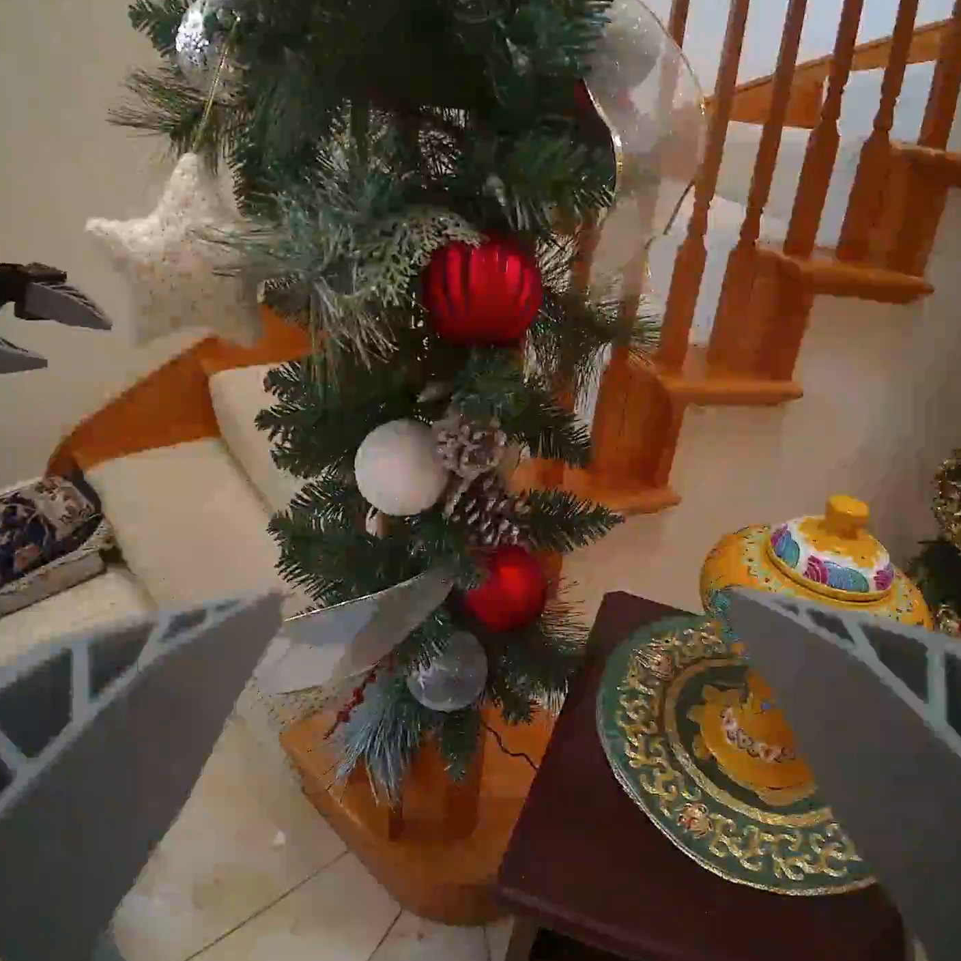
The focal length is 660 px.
If you trim the photo inward from its left edge, which gets cut off first, the star or the red ball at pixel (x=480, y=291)? the star
If your gaze crosses the photo side to side and lands on the star earlier than the red ball, which edge is it heading toward, right or left? right
